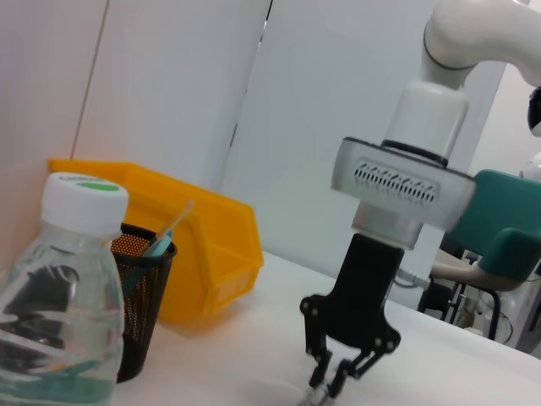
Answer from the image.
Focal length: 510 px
Q1. what is distance between the point at column 19, row 353 and the point at column 114, row 116
(in centimeters)
A1. roughly 46.9 centimetres

Q2. Is the point at column 298, row 49 farther from the camera than the point at column 418, row 322?
A2. yes

Q3. In this picture, how far from the camera is the point at column 87, row 166? (in centimeters)
A3. roughly 59.0 centimetres

Q4. distance camera the point at column 336, row 217
(in centimeters)
A4. roughly 89.5 centimetres

Q5. Can you tell how far the point at column 114, row 116 is from the camera? (in centimeters)
A5. roughly 62.2 centimetres

